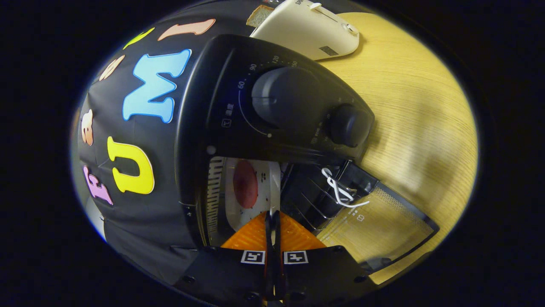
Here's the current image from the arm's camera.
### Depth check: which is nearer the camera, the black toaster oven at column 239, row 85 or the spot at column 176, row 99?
Pretty sure it's the black toaster oven at column 239, row 85.

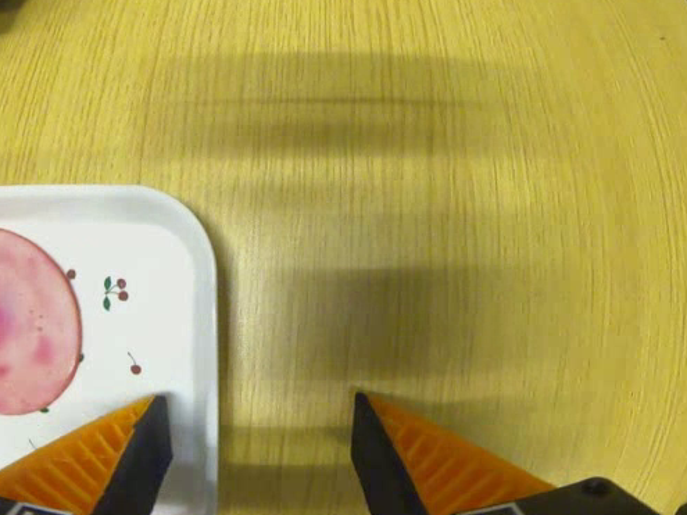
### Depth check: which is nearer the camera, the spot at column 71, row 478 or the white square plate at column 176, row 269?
Pretty sure it's the spot at column 71, row 478.

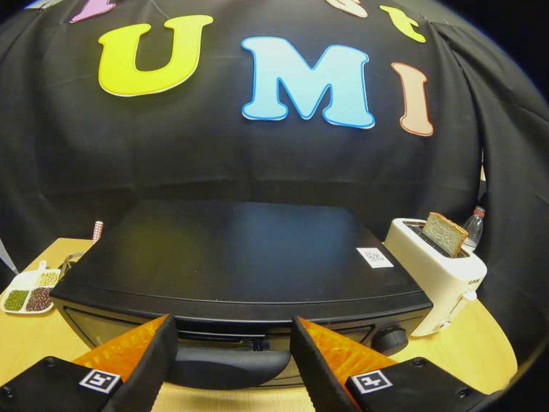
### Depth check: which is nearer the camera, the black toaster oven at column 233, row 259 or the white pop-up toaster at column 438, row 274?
Pretty sure it's the black toaster oven.

